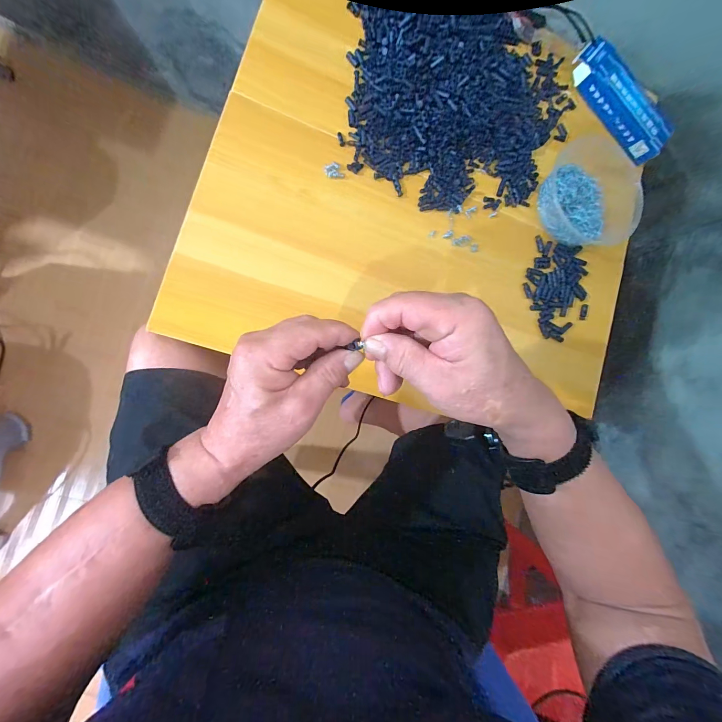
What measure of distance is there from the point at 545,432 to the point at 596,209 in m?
0.41

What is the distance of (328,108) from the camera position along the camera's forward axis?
41.1cm

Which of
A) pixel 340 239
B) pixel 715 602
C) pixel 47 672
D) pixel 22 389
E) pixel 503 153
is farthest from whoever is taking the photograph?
pixel 22 389

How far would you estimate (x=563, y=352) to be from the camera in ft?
1.52

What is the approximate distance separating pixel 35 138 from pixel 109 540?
106.4 cm

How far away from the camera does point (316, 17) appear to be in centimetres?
40.9

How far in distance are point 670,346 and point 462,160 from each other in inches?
25.97

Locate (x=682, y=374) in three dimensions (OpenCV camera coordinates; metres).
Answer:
(0.677, 0.028, 0.698)

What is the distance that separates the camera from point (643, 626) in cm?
23.8

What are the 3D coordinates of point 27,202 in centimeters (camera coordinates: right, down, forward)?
(-79.8, -37.8, 79.1)

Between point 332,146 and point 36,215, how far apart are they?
32.98 inches

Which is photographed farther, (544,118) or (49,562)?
(544,118)

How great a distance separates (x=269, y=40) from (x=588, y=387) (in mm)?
603

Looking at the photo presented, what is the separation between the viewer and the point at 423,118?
0.41 meters

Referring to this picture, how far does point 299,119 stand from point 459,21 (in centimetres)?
25.5

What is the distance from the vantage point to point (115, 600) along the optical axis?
202mm

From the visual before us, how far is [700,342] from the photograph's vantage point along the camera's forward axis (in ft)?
2.19

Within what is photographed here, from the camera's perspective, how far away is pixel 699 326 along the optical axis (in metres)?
0.68

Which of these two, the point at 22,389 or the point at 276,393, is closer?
the point at 276,393

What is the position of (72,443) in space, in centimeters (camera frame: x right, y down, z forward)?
(-71.0, 20.3, 81.4)

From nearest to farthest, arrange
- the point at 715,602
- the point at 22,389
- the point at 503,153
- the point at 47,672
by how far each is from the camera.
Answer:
1. the point at 47,672
2. the point at 503,153
3. the point at 715,602
4. the point at 22,389

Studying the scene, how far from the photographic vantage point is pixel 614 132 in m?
0.49

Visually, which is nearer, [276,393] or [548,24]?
[276,393]
